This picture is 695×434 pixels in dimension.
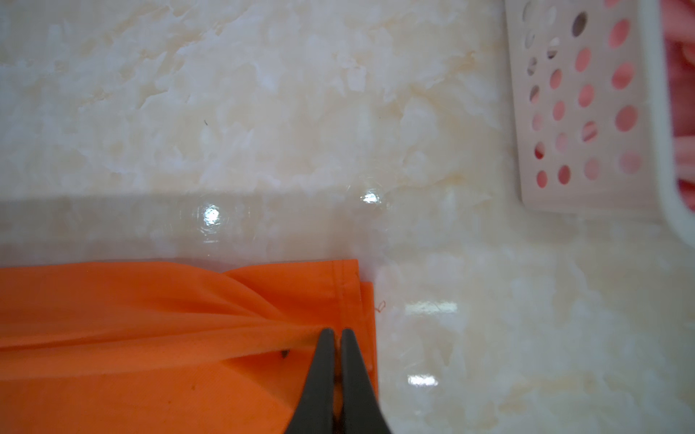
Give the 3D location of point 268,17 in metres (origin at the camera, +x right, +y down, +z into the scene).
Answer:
(-0.054, -0.134, 0.181)

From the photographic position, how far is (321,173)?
0.171 meters

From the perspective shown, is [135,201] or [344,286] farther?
[135,201]

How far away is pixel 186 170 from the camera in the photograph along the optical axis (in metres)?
0.182

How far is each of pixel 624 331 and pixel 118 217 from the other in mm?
350

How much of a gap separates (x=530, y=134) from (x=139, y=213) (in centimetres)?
27.1

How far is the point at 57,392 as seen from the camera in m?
0.181

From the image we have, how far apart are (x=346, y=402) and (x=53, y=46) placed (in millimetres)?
326

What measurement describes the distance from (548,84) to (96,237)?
314mm

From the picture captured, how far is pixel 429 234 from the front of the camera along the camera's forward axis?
16.1 cm

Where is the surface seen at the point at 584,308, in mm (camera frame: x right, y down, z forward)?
(151, 57, 150)

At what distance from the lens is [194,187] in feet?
0.592

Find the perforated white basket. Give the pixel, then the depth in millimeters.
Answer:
[601,194], 103 millimeters

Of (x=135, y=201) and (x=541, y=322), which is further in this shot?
(x=135, y=201)

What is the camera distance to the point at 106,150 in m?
0.190

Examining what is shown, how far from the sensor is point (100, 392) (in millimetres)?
175

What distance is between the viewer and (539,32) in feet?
0.427
